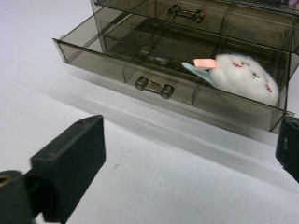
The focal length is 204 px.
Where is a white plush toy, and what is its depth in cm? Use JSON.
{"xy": [247, 77], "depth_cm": 16.1}
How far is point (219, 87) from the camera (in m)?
0.166
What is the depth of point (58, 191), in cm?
6.3
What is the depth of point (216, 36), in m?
0.223
